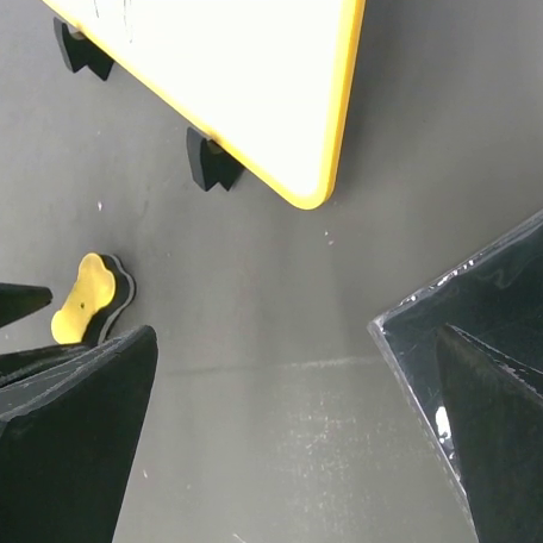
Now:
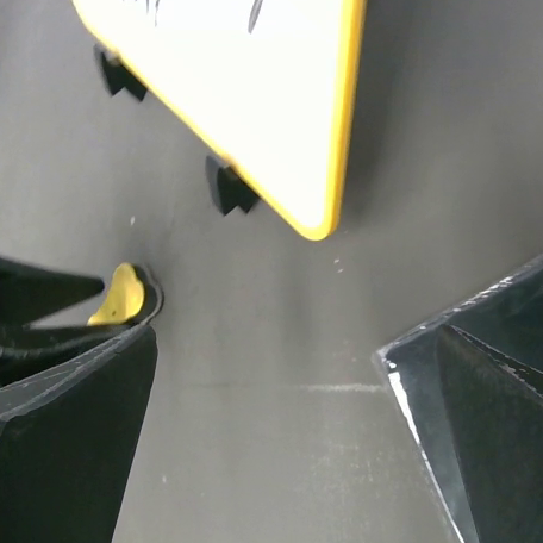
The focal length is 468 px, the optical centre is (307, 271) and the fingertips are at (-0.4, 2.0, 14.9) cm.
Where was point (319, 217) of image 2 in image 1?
[314, 185]
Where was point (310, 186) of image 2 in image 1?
[305, 151]
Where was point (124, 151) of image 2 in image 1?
[88, 132]
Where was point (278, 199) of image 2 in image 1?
[266, 170]
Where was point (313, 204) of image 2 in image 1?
[307, 172]
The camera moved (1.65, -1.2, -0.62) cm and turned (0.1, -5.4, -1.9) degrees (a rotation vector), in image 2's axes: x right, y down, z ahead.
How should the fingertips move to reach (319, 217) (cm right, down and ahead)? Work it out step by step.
In image 1: (314, 185)
Lens distortion: small
With the camera's turn undone = (314, 185) rotated by (-0.1, 5.4, 1.9) degrees = (361, 186)
Disparity in x = 361 - 319 = 42 px
Pixels from centre = 361 - 307 = 54 px
Depth = (focal length × move right - pixels from centre × move ahead) / disparity = (468 × 1.65 - 54 × (-0.62)) / 42 = (772.2 - (-33.48)) / 42 = 805.68 / 42 = 19.2 cm
Right of the camera = (x - centre x) × depth / focal length = (319 - 307) × 19.2 / 468 = 0.5 cm
Down from the camera = (y - centre y) × depth / focal length = (217 - 271) × 19.2 / 468 = -2.2 cm
Offset = (right, down, depth) - fingertips = (0.5, -2.2, 19.2) - (-0.4, 2.0, 14.9) = (0.9, -4.2, 4.3) cm
Between the fingers? no
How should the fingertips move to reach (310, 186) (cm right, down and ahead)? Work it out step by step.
In image 1: (305, 151)
Lens distortion: small
With the camera's turn undone = (305, 151) rotated by (-0.1, 5.4, 1.9) degrees = (353, 152)
Disparity in x = 353 - 310 = 43 px
Pixels from centre = 353 - 307 = 46 px
Depth = (focal length × move right - pixels from centre × move ahead) / disparity = (468 × 1.65 - 46 × (-0.62)) / 43 = (772.2 - (-28.52)) / 43 = 800.72 / 43 = 18.6 cm
Right of the camera = (x - centre x) × depth / focal length = (310 - 307) × 18.6 / 468 = 0.1 cm
Down from the camera = (y - centre y) × depth / focal length = (186 - 271) × 18.6 / 468 = -3.4 cm
Offset = (right, down, depth) - fingertips = (0.1, -3.4, 18.6) - (-0.4, 2.0, 14.9) = (0.5, -5.4, 3.7) cm
Between the fingers? no
